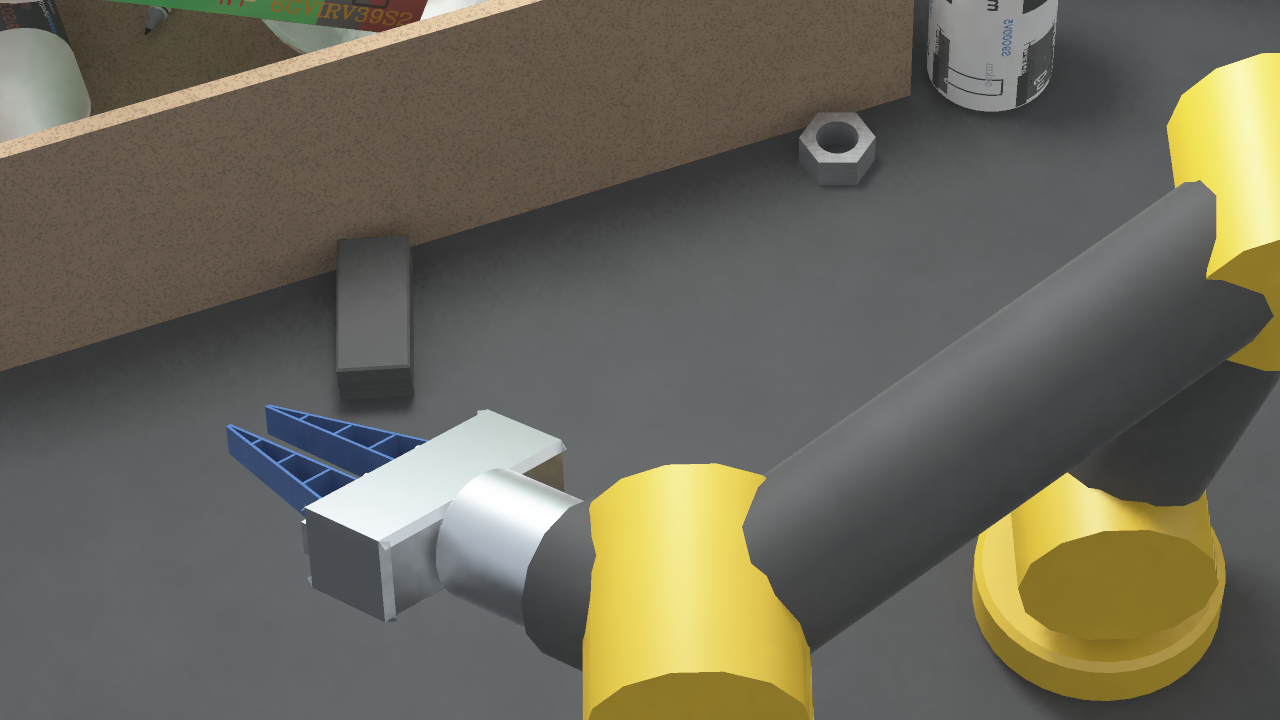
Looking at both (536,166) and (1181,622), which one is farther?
(536,166)

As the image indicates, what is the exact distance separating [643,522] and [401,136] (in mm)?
480

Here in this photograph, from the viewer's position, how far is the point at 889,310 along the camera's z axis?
1958 millimetres

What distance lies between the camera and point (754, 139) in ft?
6.680

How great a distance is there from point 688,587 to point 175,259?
55.7cm

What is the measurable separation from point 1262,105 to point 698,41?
0.469 metres

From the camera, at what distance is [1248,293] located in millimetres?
1541

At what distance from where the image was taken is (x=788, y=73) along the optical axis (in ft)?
6.567

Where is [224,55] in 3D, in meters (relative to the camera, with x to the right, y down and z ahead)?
(-0.251, -0.184, 2.092)

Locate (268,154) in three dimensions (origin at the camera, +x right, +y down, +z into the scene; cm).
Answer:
(-20.4, -11.3, 189.7)

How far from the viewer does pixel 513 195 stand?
1997 mm

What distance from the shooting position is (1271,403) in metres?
1.909

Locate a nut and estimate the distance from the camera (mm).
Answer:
(840, 134), 2028 mm

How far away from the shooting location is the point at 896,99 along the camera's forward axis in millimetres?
2055

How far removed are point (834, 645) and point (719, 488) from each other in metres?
0.333

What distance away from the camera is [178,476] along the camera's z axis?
6.252ft

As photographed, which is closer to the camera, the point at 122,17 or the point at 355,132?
the point at 355,132

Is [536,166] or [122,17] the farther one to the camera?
[122,17]
